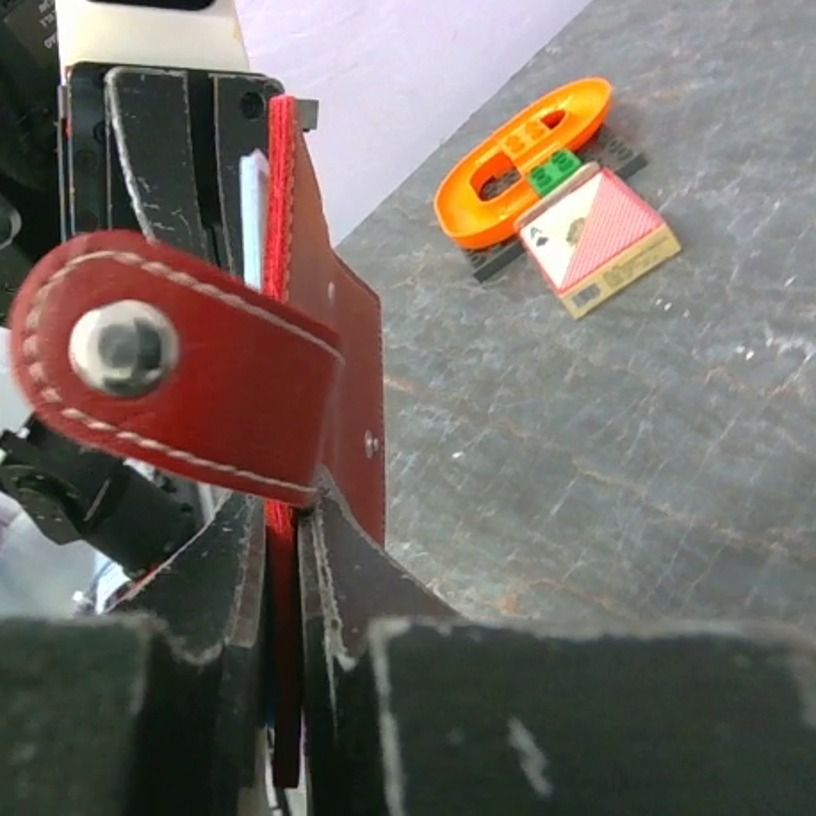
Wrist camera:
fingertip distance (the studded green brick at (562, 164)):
0.409 meters
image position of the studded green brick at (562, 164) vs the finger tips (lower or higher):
higher
